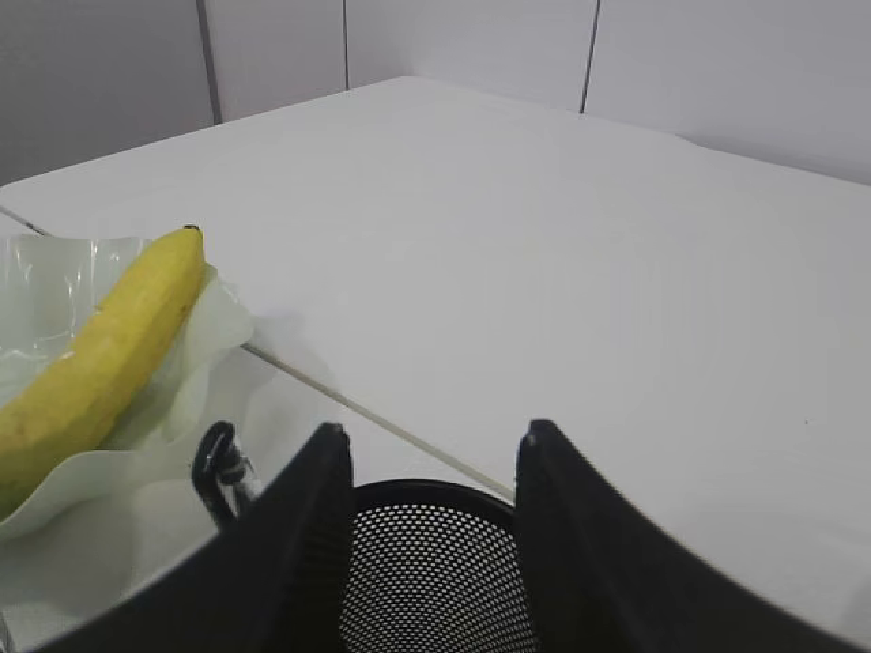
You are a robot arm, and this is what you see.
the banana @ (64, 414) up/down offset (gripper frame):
down: 9.9 centimeters
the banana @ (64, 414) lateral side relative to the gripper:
left
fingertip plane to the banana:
16.0 centimeters
